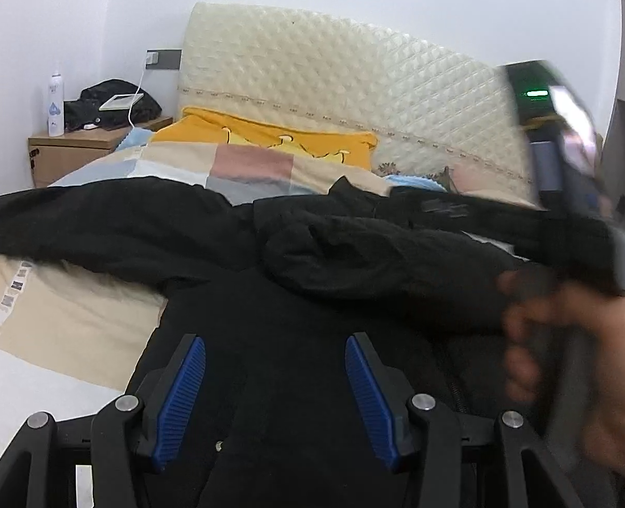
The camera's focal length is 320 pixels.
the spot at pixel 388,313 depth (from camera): 32.6 cm
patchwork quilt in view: yes
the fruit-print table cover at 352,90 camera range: not visible
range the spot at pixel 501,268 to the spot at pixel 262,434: 31.6 cm
